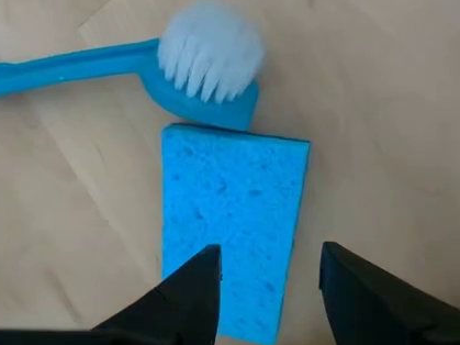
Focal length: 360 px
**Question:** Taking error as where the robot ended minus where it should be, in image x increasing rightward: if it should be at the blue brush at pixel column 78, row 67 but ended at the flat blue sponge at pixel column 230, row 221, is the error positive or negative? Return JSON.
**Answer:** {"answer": "positive"}

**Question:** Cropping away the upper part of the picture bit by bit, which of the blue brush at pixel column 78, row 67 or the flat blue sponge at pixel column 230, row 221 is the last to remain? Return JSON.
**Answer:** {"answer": "the flat blue sponge"}

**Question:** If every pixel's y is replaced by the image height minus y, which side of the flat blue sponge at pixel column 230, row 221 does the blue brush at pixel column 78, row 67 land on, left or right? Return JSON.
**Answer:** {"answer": "left"}

